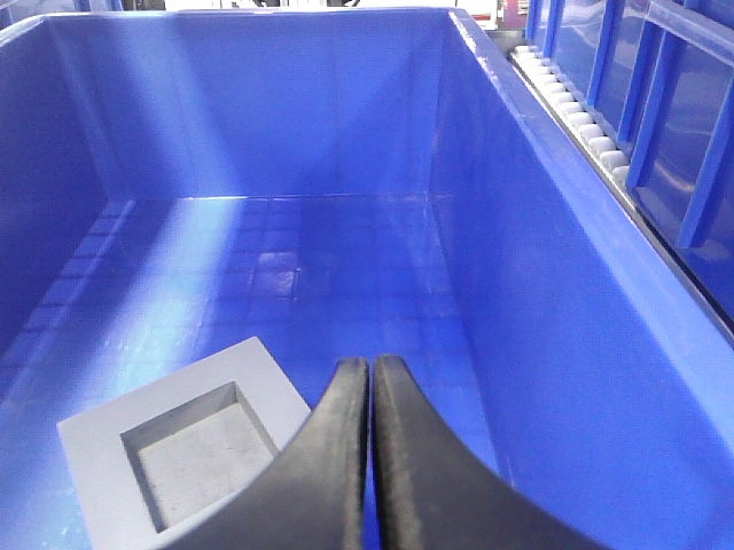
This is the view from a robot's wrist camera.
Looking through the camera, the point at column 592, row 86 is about 67 cm away.
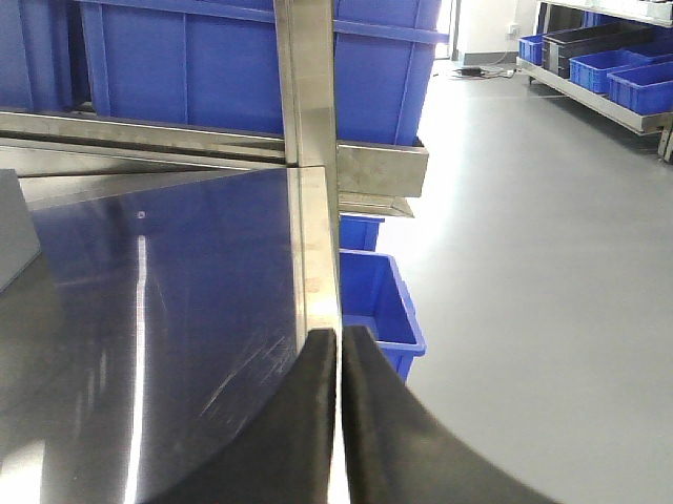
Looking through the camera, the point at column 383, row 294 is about 121 cm away.
